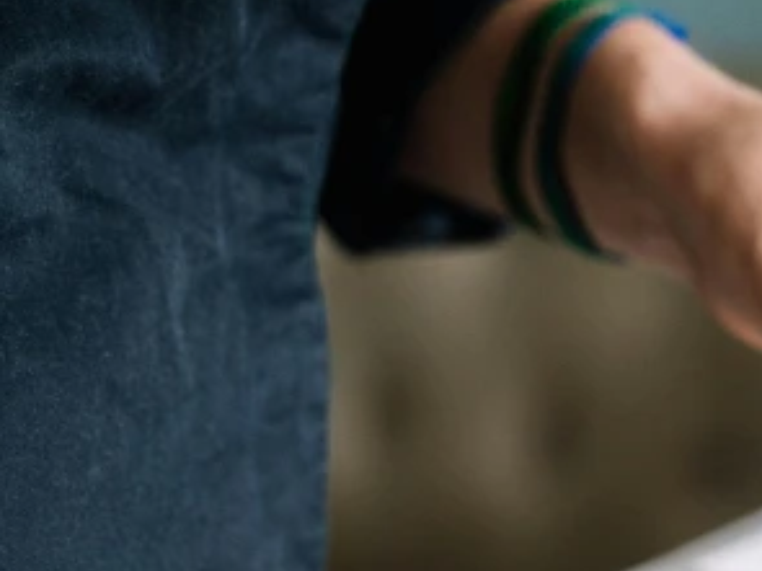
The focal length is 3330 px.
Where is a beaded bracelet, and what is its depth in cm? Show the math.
Position in the image: (559, 120)
Opposite edges: (554, 226), (603, 11)
Apparent span = √((603 − 554)² + (226 − 11)²) = 221 px
True span ≈ 6.6 cm
Distance = focal length × true span / apparent span = 3330 × 6.6 / 221 = 99.4 cm
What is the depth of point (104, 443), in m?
0.85
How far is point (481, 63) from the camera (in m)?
1.02
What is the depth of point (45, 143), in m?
0.83
